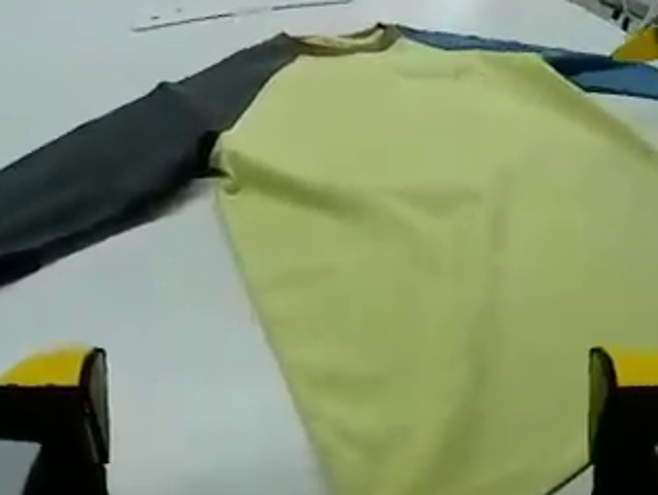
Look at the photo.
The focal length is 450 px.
distance camera to the point at (382,120) ... 31 centimeters
depth at the point at (369,200) ... 26 centimeters
the point at (156,34) observed depth ... 44 centimeters
direct distance the point at (262,309)–the point at (539,89) ... 32 centimeters
depth at the point at (397,397) ... 18 centimeters
the point at (539,89) depth from viewpoint ... 35 centimeters
camera depth of the point at (462,288) ... 22 centimeters
the point at (262,309) camera distance ... 21 centimeters
